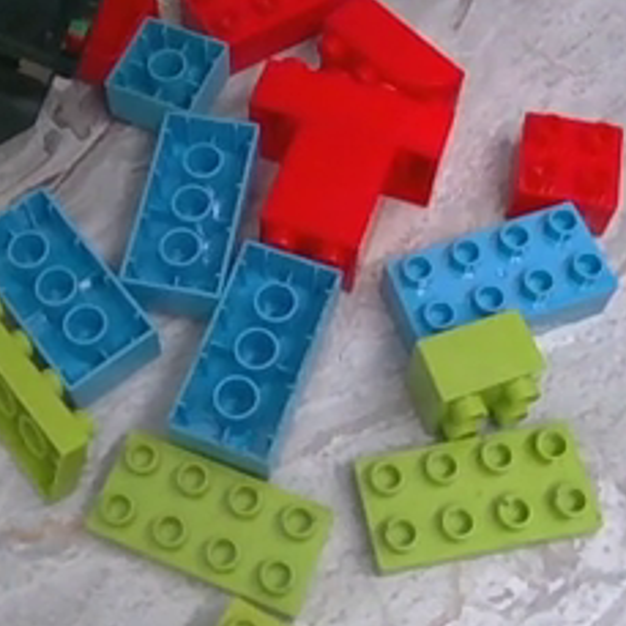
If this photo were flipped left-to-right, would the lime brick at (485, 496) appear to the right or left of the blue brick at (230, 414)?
Left.
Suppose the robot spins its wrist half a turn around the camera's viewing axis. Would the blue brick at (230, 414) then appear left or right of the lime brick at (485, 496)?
Right.
